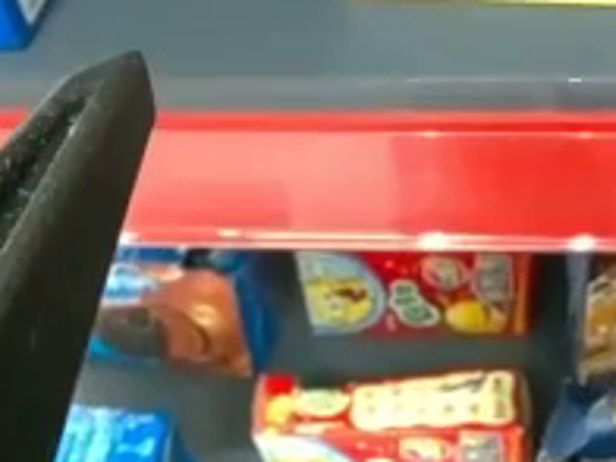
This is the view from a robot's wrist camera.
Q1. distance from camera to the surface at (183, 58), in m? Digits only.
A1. 0.299

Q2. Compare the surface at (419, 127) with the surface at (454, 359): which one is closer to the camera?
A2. surface at (419, 127)

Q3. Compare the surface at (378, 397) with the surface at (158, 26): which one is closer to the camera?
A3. surface at (158, 26)

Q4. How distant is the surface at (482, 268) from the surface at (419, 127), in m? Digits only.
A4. 0.363

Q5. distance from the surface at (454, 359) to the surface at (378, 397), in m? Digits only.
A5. 0.104

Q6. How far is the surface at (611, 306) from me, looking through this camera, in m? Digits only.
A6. 0.584

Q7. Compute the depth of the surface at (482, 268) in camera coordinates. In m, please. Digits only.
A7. 0.627

